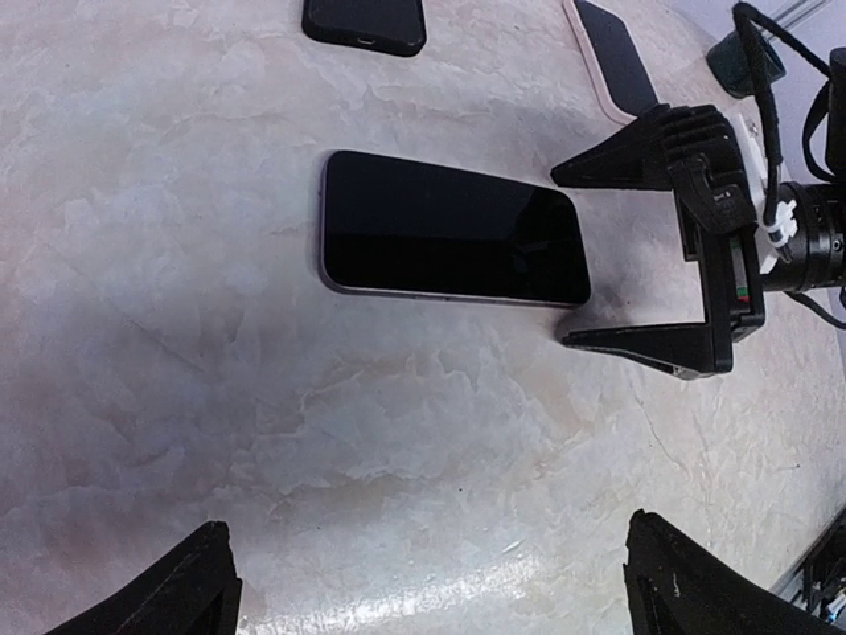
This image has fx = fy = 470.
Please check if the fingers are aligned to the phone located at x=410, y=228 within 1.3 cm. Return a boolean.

false

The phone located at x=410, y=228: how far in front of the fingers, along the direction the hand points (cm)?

15

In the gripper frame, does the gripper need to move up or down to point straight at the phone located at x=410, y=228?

up

